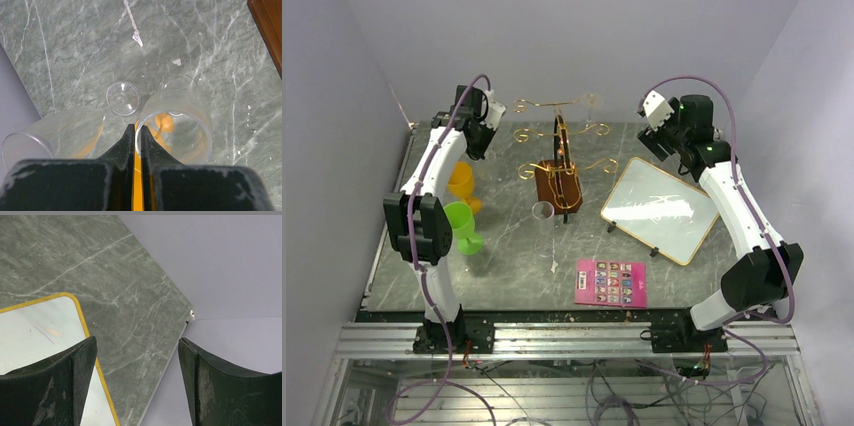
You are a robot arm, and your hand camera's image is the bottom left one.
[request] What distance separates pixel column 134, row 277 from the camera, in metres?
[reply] 0.491 metres
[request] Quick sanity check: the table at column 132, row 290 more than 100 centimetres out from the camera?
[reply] Nope
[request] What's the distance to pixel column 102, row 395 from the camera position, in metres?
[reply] 0.279 metres
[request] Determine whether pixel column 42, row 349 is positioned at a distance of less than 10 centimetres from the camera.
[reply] Nope
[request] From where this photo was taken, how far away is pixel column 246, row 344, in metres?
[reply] 0.461 metres
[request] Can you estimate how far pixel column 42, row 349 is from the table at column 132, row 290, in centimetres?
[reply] 28.5 centimetres
